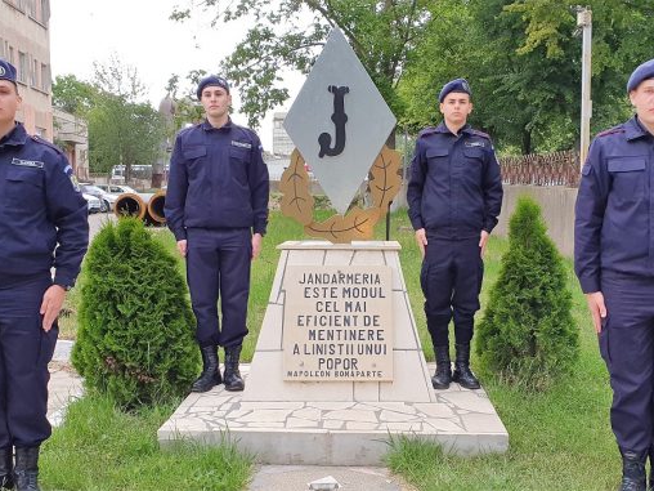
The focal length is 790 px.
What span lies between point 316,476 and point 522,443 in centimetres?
115

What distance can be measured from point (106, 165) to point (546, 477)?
52.8 m

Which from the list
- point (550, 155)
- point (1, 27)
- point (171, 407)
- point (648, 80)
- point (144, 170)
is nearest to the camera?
point (648, 80)

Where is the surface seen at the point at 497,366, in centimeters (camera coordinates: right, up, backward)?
(113, -80, -516)

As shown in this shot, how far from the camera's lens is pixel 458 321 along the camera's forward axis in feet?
16.7

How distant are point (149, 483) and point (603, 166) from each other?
2590 millimetres

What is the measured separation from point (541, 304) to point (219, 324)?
6.83 feet

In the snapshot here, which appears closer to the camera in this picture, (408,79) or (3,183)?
(3,183)

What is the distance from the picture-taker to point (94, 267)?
15.7 ft

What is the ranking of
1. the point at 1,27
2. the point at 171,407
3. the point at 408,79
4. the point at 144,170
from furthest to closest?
the point at 144,170, the point at 1,27, the point at 408,79, the point at 171,407

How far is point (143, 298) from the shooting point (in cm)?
476

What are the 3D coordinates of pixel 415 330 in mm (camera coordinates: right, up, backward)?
(556, -536, -4947)

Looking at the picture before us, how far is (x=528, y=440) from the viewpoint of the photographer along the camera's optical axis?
4.30 metres

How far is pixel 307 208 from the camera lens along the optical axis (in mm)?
5287

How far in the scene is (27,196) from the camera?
3.50 metres

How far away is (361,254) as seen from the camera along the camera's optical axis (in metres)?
5.01

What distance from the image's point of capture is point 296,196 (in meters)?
5.25

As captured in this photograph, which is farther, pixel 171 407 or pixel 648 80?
pixel 171 407

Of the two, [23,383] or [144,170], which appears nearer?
[23,383]

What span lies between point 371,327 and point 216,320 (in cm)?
98

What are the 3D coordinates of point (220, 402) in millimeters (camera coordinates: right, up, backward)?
(-643, -952, -4789)

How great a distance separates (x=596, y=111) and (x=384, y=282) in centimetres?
1640

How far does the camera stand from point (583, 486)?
369 centimetres
